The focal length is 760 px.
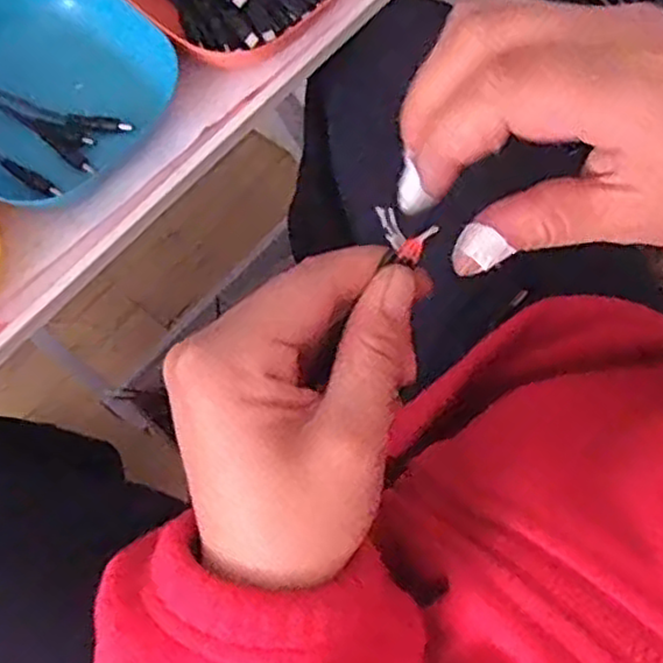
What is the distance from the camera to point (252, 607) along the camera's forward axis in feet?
0.71

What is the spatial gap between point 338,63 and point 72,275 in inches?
9.20

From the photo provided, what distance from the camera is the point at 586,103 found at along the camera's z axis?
0.20 meters

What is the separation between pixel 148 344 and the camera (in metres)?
0.97

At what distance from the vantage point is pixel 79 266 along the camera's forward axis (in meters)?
0.44

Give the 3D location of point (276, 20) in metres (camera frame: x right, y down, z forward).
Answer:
(-0.031, -0.181, 0.453)

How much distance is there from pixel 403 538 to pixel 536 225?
0.14 metres

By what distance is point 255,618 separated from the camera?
21.5 cm

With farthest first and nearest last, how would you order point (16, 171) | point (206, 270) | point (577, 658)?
point (206, 270)
point (16, 171)
point (577, 658)

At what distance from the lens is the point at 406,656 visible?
239 millimetres

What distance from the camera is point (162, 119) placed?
45.5 cm

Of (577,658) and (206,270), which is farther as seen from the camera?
(206,270)

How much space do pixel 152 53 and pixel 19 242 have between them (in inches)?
5.32

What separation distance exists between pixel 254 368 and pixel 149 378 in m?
0.66

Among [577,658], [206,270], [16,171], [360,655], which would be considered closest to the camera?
[577,658]

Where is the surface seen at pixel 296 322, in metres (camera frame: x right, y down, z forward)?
(-0.010, -0.002, 0.221)

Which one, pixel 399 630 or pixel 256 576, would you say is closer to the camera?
pixel 256 576

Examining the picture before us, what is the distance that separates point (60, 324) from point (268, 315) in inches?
29.84

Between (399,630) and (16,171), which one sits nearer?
(399,630)

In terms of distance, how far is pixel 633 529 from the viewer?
22.3cm

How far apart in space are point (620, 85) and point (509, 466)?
0.471 feet

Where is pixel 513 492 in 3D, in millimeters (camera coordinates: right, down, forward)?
(66, 58, 269)

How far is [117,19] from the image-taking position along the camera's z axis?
45.7cm
